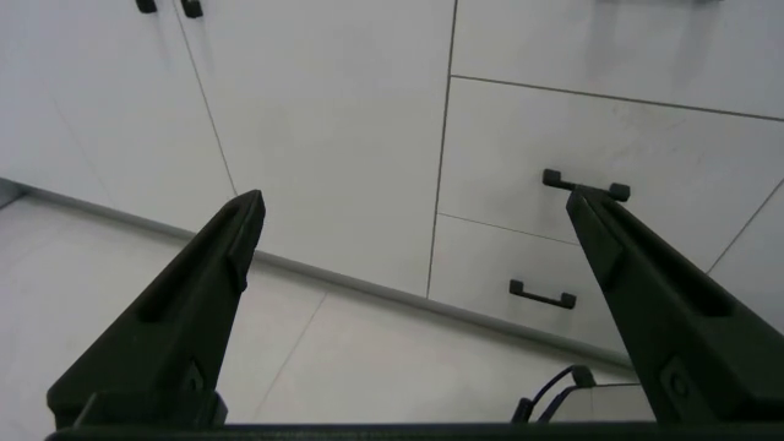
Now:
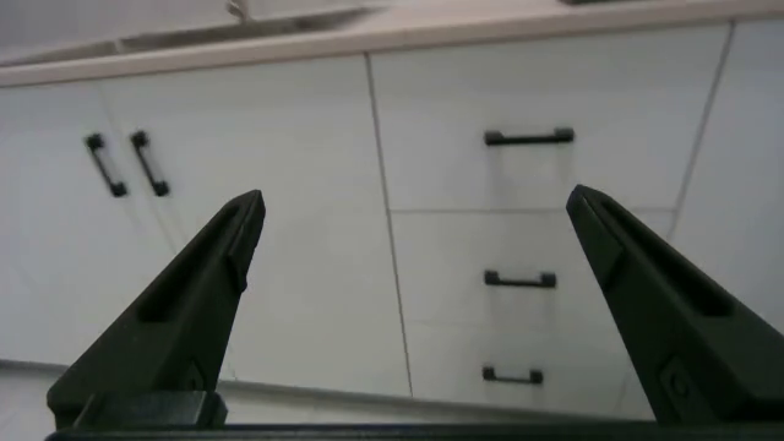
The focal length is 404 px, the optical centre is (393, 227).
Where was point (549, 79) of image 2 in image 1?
out of view
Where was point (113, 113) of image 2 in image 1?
out of view
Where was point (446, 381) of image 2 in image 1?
[468, 288]
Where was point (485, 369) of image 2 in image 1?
[514, 283]
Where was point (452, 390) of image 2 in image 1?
[472, 298]
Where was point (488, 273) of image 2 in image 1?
[547, 174]
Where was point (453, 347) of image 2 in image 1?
[485, 252]
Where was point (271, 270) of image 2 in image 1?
[303, 130]
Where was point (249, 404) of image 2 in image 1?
[260, 275]
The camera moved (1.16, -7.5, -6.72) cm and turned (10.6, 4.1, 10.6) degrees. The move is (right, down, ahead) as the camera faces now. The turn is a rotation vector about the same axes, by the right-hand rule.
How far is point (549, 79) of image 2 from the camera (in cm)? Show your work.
Same point in image 1: out of view, so can't triangulate
Depth by eye ≈ 45.5 cm
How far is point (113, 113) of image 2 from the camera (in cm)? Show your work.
Same point in image 1: out of view, so can't triangulate
Depth by eye ≈ 58.1 cm
